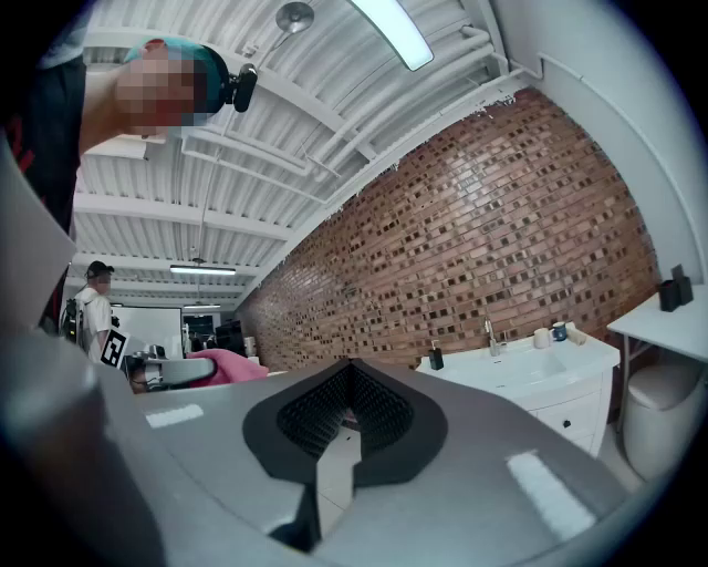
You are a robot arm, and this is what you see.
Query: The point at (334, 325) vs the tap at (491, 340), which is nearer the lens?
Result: tap at (491, 340)
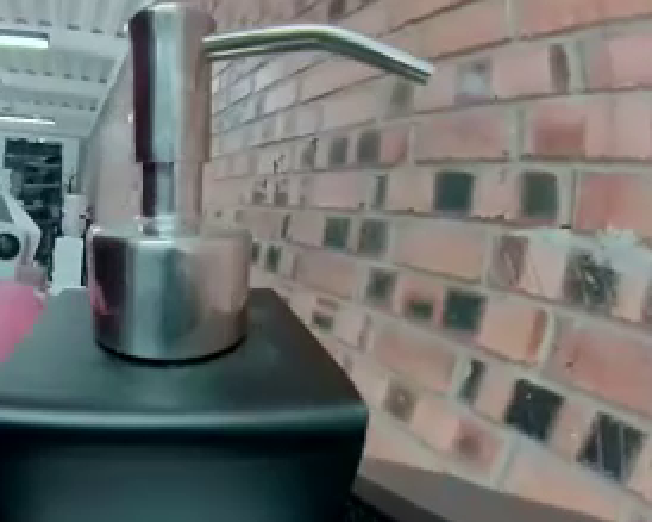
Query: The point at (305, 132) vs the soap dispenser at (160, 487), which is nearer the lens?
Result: soap dispenser at (160, 487)
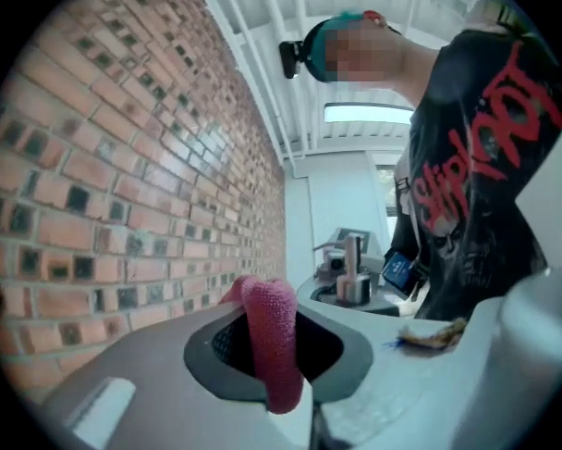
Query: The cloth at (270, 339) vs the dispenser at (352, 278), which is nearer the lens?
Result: cloth
